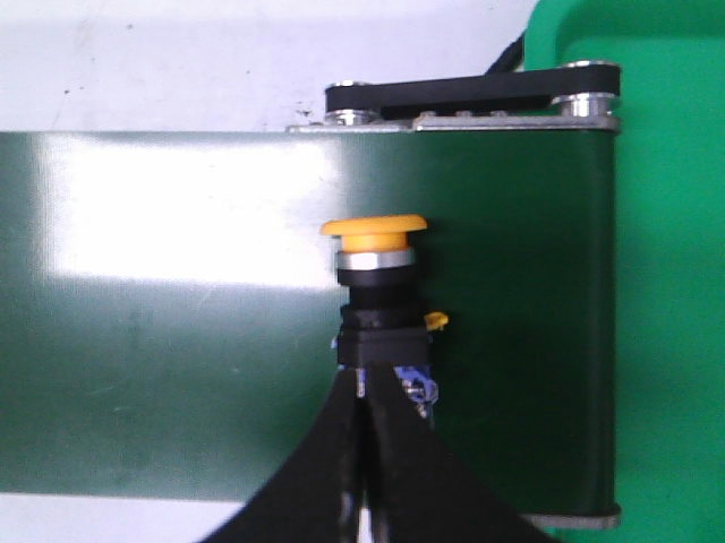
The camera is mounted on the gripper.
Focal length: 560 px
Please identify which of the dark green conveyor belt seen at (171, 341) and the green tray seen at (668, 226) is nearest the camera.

the dark green conveyor belt

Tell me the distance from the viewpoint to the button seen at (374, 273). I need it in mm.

195 millimetres

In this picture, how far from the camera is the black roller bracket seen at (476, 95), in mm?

223 millimetres

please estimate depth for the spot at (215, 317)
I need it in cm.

21.9 centimetres

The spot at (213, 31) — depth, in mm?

288 millimetres

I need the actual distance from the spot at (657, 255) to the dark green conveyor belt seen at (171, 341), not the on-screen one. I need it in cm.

23.2 centimetres

